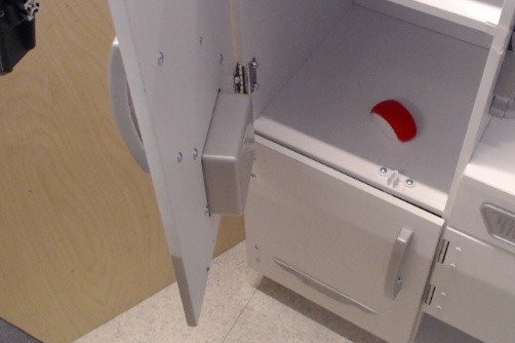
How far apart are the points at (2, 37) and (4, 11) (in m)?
0.013
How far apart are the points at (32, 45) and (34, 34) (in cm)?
0.8
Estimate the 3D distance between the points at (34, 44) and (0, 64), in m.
0.023
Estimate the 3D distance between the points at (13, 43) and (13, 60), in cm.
0.9
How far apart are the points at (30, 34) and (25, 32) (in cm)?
0.3
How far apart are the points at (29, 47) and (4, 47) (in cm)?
2.8
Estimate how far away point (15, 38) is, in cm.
31.9
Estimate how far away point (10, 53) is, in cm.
31.9
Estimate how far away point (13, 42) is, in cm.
31.9
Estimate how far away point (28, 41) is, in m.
0.328
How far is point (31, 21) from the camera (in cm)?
31.6
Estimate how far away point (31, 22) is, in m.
0.316
